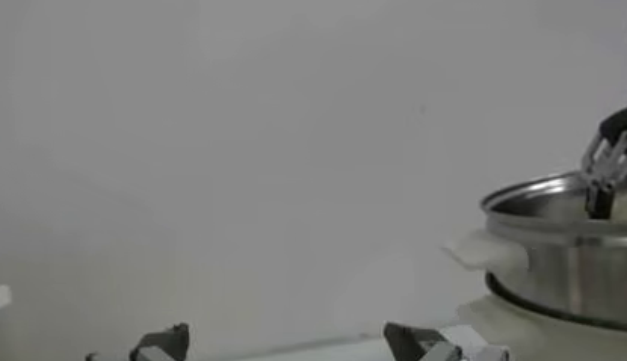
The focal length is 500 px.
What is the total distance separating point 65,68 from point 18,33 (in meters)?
0.087

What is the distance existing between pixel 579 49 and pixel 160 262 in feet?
2.180

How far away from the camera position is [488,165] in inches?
29.19

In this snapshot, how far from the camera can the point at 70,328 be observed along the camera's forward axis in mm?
747

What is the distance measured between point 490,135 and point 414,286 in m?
0.241

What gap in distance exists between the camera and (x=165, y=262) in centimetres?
74.2

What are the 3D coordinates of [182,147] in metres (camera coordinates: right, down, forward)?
(-0.196, -0.049, 0.729)

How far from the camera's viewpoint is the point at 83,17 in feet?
2.336

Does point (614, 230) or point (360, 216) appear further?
point (360, 216)

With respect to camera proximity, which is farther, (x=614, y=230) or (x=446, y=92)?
(x=446, y=92)

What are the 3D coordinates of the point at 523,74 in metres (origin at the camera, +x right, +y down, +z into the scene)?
(0.285, -0.143, 0.731)

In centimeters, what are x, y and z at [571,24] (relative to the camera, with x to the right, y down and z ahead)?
(34.4, -20.7, 72.7)

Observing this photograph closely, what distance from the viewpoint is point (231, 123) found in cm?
72.8

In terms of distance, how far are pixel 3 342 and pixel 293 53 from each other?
651mm

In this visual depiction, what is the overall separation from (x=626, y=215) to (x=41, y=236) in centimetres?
75.3

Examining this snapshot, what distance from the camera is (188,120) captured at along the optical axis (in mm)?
726

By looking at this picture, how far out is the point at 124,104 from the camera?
0.723 metres

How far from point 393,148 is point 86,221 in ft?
1.556

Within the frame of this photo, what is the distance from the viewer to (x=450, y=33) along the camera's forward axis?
0.724m

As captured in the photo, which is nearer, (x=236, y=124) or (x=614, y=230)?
(x=614, y=230)

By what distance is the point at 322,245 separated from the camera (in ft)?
2.446
